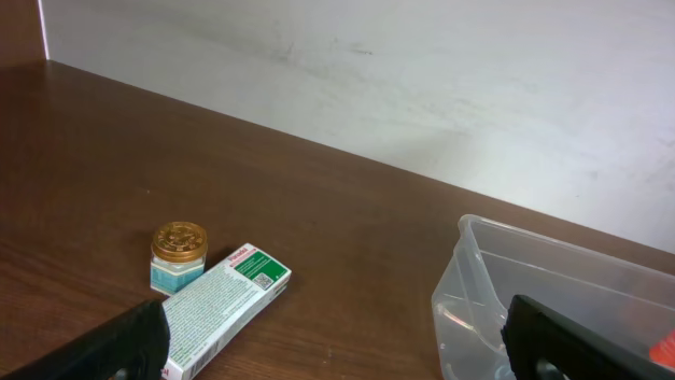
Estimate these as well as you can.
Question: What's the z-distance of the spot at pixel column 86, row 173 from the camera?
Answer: It's 0.385 meters away.

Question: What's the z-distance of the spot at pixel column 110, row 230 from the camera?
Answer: It's 0.324 meters away.

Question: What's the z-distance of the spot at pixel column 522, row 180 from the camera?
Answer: It's 0.629 meters away.

